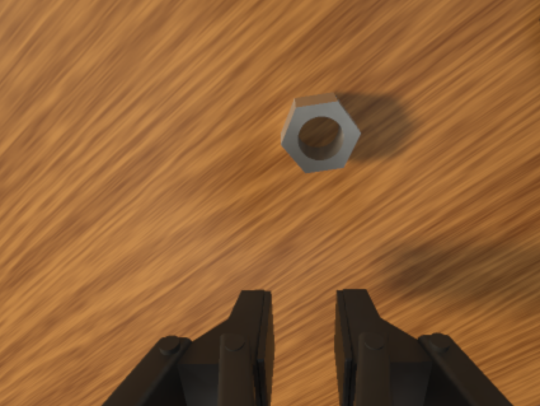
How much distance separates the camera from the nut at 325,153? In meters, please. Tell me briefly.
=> Somewhere near 0.11m.
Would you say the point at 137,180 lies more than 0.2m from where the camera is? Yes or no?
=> No
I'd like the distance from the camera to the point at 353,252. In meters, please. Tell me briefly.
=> Somewhere near 0.13m.
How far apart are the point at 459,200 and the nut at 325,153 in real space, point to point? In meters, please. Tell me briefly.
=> Approximately 0.05m.
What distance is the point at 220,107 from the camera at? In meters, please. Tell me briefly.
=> Maybe 0.11m.
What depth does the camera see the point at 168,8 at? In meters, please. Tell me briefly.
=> The depth is 0.10m.
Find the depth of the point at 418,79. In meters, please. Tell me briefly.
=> Roughly 0.10m from the viewpoint.
